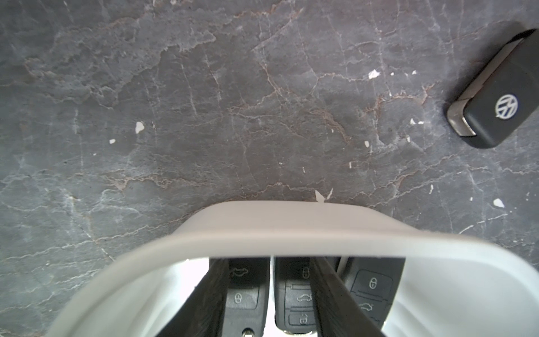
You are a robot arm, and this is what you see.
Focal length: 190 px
For alignment with the black car key at (246, 307), would you move the gripper left or right?
Answer: left
To center the gripper's aim on the black car key at (246, 307), which vertical direction in the camera picture?
Answer: down
